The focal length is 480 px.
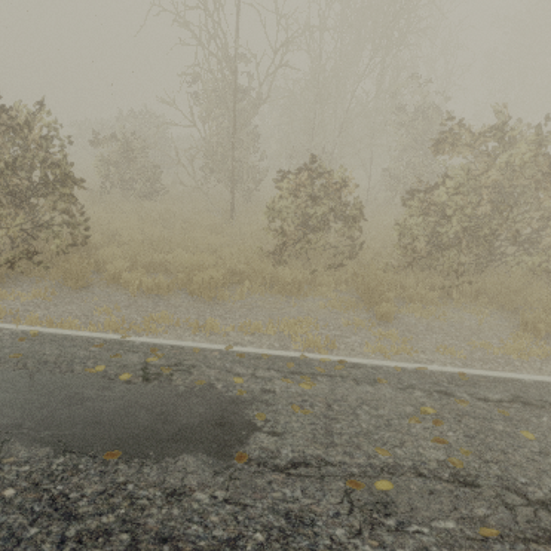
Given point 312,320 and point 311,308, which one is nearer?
point 312,320

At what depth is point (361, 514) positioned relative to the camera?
136 inches

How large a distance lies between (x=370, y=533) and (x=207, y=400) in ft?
7.10

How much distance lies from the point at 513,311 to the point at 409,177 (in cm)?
887

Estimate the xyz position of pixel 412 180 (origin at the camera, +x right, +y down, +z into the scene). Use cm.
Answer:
(458, -313, 1712)

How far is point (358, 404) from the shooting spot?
5.03 m

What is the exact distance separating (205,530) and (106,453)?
3.93 ft

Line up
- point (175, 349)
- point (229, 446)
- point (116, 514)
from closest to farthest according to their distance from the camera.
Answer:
point (116, 514), point (229, 446), point (175, 349)

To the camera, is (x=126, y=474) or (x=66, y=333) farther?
(x=66, y=333)

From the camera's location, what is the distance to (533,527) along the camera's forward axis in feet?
11.5

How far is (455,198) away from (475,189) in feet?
1.78

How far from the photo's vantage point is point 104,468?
3661 millimetres

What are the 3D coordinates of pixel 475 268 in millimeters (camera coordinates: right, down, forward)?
(4130, -84, 10370)

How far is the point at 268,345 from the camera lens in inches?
265

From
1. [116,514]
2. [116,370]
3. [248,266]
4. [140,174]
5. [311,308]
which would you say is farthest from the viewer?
[140,174]

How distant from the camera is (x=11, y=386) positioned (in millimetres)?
4763

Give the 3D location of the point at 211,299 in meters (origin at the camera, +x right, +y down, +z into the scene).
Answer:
(-1.16, 0.46, 8.37)

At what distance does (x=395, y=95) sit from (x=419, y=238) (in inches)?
377

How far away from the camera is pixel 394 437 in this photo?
4480 mm

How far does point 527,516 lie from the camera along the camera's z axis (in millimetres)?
3612

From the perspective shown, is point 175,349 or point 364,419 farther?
point 175,349

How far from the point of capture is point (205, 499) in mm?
3437
